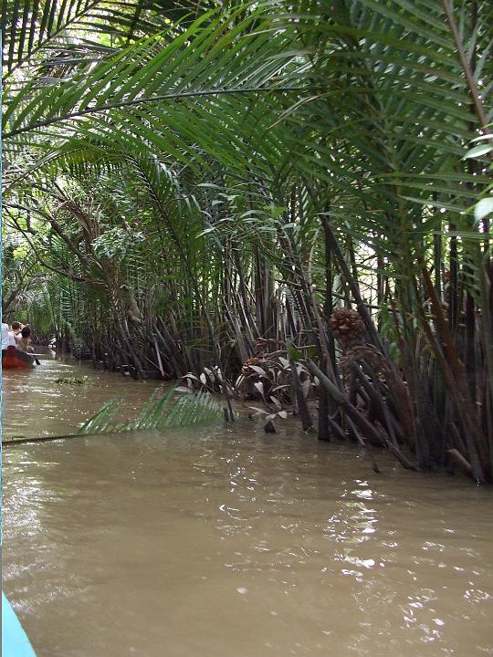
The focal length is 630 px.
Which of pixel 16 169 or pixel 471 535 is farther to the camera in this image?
pixel 16 169

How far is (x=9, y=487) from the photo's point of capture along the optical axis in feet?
8.08

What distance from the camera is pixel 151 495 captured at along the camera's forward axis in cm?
239

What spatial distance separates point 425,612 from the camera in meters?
1.42

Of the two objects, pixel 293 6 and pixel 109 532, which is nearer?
pixel 293 6

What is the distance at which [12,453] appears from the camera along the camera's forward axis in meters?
3.13

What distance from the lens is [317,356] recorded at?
3896 millimetres

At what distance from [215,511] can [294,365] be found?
5.21 feet

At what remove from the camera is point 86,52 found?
2.44m

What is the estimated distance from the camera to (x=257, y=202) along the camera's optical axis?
12.1ft

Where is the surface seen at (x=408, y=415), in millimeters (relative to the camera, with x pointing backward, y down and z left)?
(-2867, 399, -741)

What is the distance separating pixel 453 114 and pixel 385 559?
1.19 m

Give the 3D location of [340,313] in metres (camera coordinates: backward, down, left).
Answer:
(-2.82, -0.07, -0.43)

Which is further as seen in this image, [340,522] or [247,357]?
[247,357]

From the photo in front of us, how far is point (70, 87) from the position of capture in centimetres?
207

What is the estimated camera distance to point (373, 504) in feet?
7.65

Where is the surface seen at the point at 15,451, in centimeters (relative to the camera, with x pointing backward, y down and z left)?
(-320, 63, 118)

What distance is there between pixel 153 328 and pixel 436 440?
18.2 feet

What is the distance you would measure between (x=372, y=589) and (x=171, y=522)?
75 cm

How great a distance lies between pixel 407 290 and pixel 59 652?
5.01ft

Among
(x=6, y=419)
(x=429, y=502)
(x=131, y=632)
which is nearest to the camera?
(x=131, y=632)

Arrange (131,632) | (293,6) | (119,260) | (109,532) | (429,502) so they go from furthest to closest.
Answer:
(119,260) → (429,502) → (109,532) → (293,6) → (131,632)

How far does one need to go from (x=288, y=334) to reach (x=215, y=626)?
3884 millimetres
